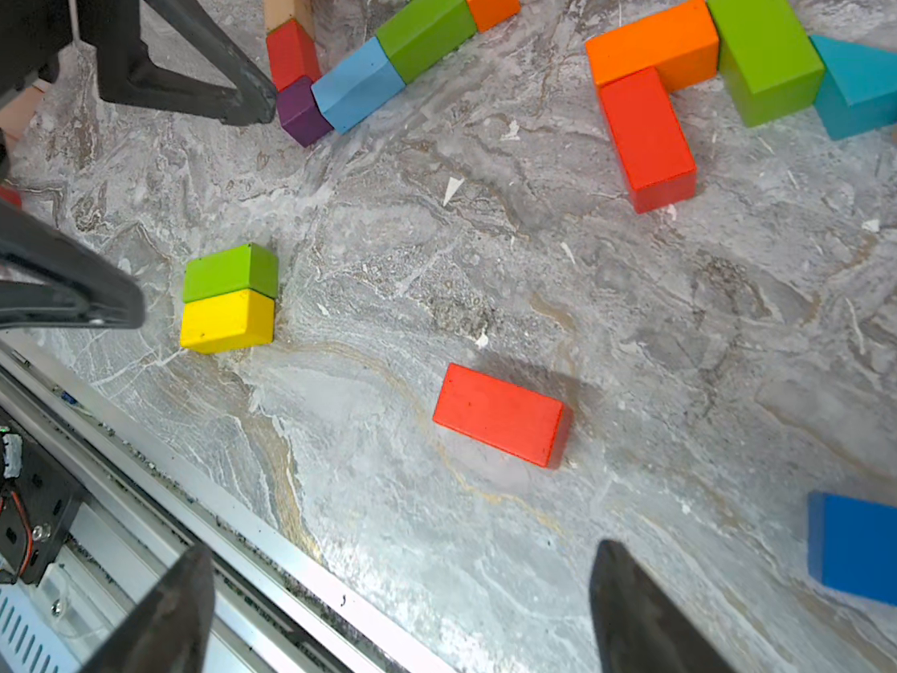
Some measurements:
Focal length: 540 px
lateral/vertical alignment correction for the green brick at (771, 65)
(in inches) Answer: right 6.7, up 2.2
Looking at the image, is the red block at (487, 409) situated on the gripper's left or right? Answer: right
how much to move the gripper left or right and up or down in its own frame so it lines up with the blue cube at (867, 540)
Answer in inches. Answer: right 6.4, down 3.0
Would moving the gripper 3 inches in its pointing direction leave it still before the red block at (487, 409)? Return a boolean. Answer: true
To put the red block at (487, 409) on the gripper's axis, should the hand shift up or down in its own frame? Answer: down
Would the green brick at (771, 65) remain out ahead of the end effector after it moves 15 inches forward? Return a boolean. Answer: false
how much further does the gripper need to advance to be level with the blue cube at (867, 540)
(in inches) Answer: 2.7
